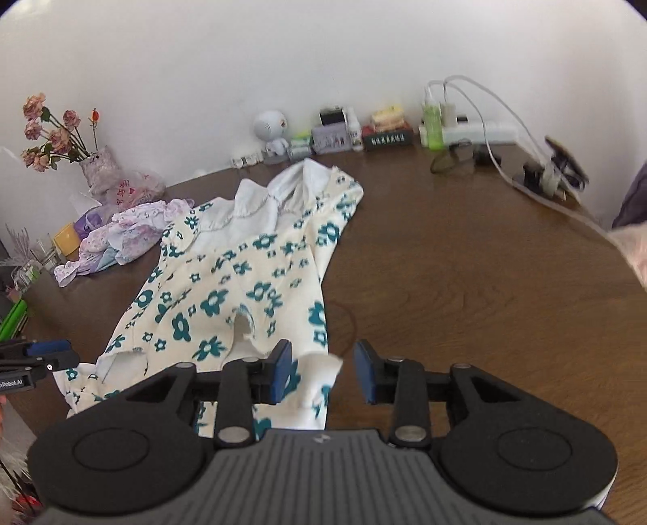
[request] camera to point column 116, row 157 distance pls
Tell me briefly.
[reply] 83.4 centimeters from the camera.
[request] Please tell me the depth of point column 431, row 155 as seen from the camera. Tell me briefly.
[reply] Depth: 50.7 centimeters.
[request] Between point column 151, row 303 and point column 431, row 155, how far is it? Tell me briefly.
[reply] Around 51.6 centimeters.
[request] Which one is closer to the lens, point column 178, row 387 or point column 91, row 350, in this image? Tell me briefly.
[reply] Point column 178, row 387, by the look of it.
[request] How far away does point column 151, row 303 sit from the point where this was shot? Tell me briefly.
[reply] Around 33.2 centimeters.
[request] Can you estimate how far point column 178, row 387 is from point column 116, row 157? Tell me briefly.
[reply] 113.1 centimeters or so.
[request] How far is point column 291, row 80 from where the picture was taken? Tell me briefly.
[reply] The depth is 61.9 centimeters.
